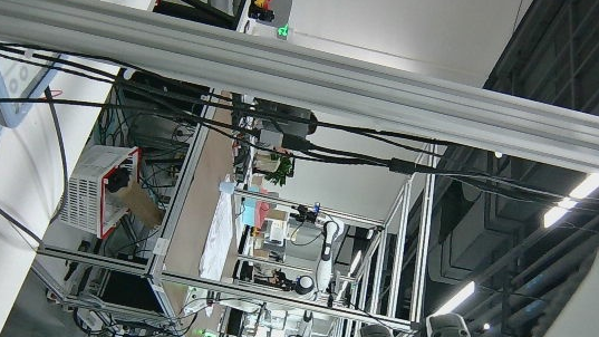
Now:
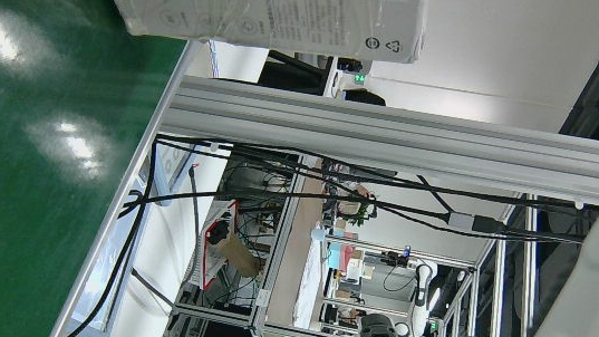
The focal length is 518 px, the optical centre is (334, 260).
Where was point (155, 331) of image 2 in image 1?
[19, 265]
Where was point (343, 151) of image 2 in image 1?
[157, 62]
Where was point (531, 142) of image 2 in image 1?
[336, 65]
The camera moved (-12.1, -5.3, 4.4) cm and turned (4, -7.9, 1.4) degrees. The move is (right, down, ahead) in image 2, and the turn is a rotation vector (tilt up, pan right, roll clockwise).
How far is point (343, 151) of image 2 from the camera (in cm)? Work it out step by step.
Match in image 1: (157, 62)
Lens distortion: small
With the camera's turn undone = (157, 62) rotated by (-4, 7.9, -1.4) degrees = (233, 112)
Shift in x = 233 - 343 = -110 px
Pixels from centre = 233 - 334 = -101 px
Depth = (focal length × move right - pixels from centre × move ahead) / shift = (518 × (-12.1) - (-101) × 4.4) / (-110) = (-6267.8 - (-444.4)) / (-110) = -5823.4 / (-110) = 52.9 cm
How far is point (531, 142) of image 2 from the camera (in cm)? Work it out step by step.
Match in image 1: (336, 65)
Lens distortion: small
With the camera's turn undone = (336, 65) rotated by (-4, 7.9, -1.4) degrees = (403, 103)
Shift in x = 403 - 531 = -128 px
Pixels from centre = 403 - 334 = 69 px
Depth = (focal length × move right - pixels from centre × move ahead) / shift = (518 × (-12.1) - 69 × 4.4) / (-128) = (-6267.8 - 303.6) / (-128) = -6571.4 / (-128) = 51.3 cm
